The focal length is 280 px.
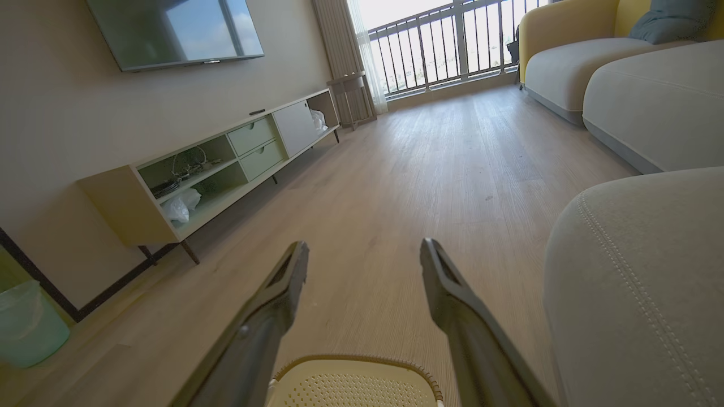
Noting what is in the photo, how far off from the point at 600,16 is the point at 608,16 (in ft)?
0.169

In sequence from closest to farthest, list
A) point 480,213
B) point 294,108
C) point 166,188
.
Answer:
point 480,213 → point 166,188 → point 294,108

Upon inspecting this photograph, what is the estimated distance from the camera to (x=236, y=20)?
2.003 metres

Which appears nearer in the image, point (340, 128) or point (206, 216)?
point (206, 216)

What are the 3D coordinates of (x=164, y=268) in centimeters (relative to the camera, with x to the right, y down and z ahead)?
(-98.7, 33.2, 139.3)

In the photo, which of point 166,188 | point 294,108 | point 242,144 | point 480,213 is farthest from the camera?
point 294,108

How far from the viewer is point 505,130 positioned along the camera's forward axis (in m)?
1.766

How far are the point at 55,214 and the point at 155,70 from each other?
35.18 inches

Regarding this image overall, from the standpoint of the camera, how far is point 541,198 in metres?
1.018

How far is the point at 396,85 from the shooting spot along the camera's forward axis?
3.577 meters

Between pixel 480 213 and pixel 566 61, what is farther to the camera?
pixel 566 61

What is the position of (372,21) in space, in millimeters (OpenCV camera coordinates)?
(138, -2117, 3241)

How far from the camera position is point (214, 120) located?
1842mm

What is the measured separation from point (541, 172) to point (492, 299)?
756 mm

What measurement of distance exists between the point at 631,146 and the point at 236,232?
1.758 metres

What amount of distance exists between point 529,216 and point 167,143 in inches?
70.83

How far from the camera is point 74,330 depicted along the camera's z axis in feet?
3.647

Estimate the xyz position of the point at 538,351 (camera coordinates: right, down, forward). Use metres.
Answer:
(0.357, 0.298, 0.552)

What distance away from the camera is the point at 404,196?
133.9 cm

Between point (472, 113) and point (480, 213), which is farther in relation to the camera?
point (472, 113)

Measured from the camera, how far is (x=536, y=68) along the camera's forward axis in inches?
77.50

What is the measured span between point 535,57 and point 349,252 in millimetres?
2133

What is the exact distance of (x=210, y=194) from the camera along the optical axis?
5.317 feet
